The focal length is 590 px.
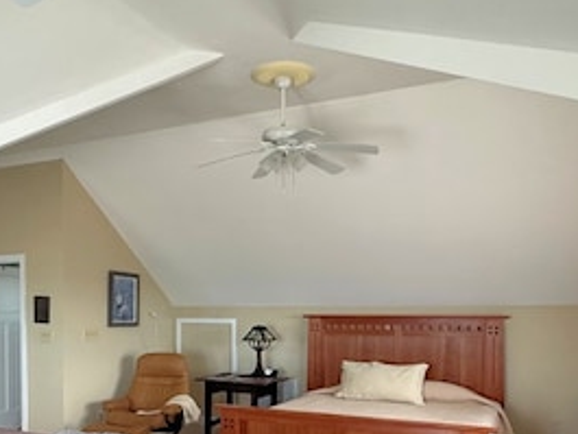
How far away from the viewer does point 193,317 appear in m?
6.86

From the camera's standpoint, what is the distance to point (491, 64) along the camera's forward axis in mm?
2240

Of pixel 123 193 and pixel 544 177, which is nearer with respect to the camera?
pixel 544 177

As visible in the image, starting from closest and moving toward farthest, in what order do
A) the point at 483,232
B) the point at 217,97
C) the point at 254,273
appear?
the point at 217,97
the point at 483,232
the point at 254,273

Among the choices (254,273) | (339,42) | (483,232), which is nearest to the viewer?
(339,42)

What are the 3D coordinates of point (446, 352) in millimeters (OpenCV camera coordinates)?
(1501, 1344, 5647)

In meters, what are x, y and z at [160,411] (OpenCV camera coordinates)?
(-1.24, 1.86, 5.28)

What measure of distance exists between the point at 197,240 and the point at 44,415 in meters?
2.32

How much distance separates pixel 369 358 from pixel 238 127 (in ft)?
8.84

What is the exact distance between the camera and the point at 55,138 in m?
5.03

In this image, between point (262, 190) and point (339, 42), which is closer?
point (339, 42)

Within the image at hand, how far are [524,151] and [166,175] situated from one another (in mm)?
2947

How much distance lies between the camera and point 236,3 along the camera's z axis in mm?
2620

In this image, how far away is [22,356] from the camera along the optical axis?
18.2 feet

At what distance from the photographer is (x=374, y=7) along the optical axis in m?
2.25

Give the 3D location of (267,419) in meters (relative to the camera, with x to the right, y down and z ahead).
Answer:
(-0.18, 1.55, 4.24)

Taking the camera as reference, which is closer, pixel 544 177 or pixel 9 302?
pixel 544 177

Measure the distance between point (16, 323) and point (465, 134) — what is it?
504 cm

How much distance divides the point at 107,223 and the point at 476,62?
473 centimetres

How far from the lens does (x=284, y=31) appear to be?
2927mm

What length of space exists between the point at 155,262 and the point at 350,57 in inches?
153

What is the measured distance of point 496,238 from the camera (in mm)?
5072

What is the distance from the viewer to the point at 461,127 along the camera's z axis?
171 inches
